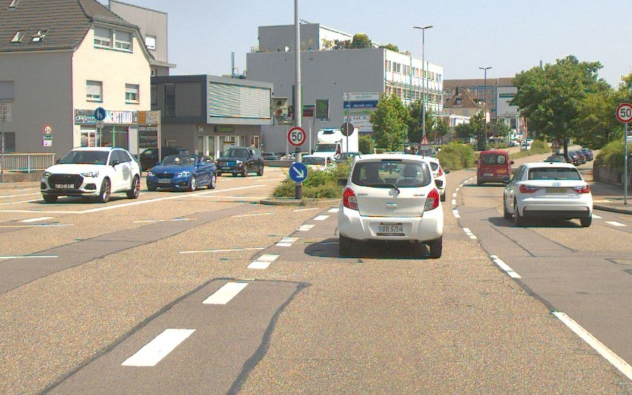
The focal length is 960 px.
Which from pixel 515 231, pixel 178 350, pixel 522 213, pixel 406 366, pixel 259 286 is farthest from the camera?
pixel 522 213

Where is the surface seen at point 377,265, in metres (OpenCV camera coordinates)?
(0.87, 0.92, 13.57)

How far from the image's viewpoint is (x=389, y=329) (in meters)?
8.57

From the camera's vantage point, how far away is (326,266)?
1343 cm

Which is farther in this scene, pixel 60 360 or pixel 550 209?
pixel 550 209

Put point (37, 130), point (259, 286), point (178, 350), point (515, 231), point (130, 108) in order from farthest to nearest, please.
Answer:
point (130, 108)
point (37, 130)
point (515, 231)
point (259, 286)
point (178, 350)

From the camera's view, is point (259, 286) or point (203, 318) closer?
point (203, 318)

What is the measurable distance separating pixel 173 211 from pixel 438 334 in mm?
17622

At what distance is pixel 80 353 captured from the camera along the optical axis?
7475 mm

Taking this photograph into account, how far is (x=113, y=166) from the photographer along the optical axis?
29468 mm

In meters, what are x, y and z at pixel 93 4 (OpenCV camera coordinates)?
(-15.53, -12.85, 66.98)

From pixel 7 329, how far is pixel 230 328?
6.34ft

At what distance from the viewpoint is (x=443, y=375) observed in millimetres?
6843

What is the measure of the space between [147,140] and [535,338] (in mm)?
54185

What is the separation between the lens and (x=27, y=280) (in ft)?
38.2

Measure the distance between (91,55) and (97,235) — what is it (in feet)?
158

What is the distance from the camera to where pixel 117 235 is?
17876 millimetres

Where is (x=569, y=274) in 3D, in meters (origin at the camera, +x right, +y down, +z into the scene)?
(3.37, 0.97, 12.72)

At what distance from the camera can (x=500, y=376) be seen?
6869 mm

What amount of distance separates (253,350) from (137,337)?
1203 millimetres

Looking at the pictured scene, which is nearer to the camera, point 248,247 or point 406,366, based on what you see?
point 406,366

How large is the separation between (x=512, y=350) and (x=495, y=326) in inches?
41.3

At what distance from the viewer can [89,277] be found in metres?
11.8
